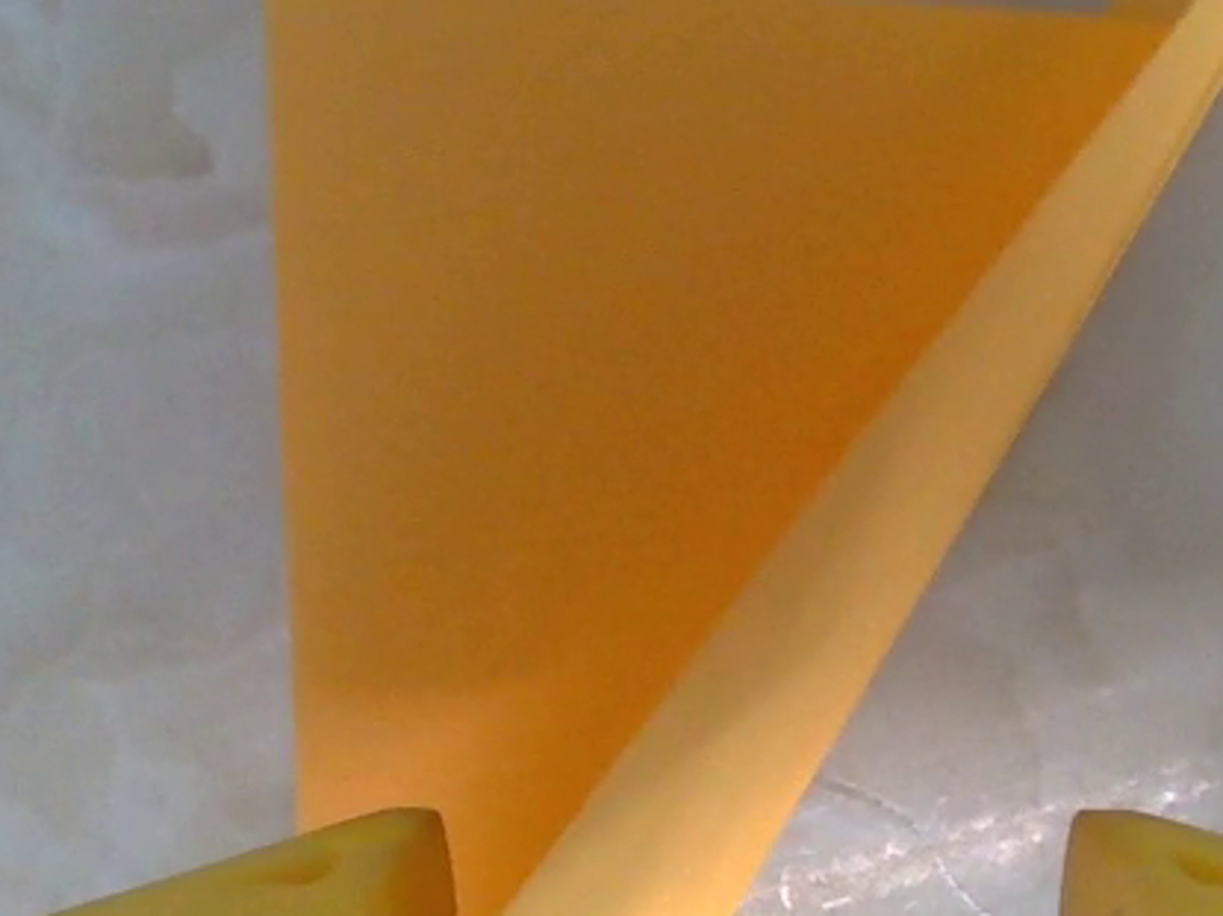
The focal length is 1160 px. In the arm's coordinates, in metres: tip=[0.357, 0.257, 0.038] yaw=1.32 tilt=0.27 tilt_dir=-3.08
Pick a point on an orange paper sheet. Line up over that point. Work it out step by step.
Orange paper sheet: at (688, 287)
Going straight down, the gripper lands at: (777, 737)
Offset right in the picture ≈ -0.009 m
Offset up in the picture ≈ 0.045 m
Picture right, in the arm's axes = (cos(yaw), sin(yaw)) = (cos(1.32), sin(1.32)) = (0.248, 0.969)
Picture up, in the arm's axes = (-sin(yaw), cos(yaw)) = (-0.969, 0.248)
Move = offset right × picture right + offset up × picture up = -0.009 × (0.248, 0.969) + 0.045 × (-0.969, 0.248) = (-0.046, 0.002) m
Target = tip + move = (0.357, 0.257) + (-0.046, 0.002) = (0.311, 0.259) m
Length of the move = √((-0.046)² + 0.002²) = 0.046 m
Lined up before moving (within 0.02 m)? 0.046 ≥ 0.02, so no
